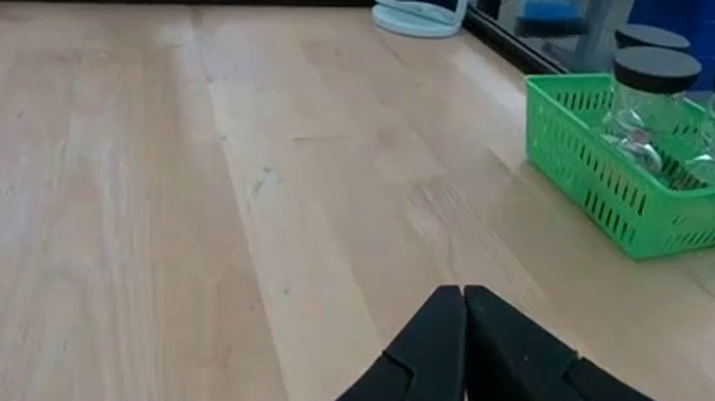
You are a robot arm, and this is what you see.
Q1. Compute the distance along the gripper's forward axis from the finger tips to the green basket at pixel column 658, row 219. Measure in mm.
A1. I'd say 188 mm.

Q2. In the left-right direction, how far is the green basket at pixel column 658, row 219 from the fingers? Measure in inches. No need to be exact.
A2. Should be 5 in right.

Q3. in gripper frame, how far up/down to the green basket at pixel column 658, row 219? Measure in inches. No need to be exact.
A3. Shift 2 in down.

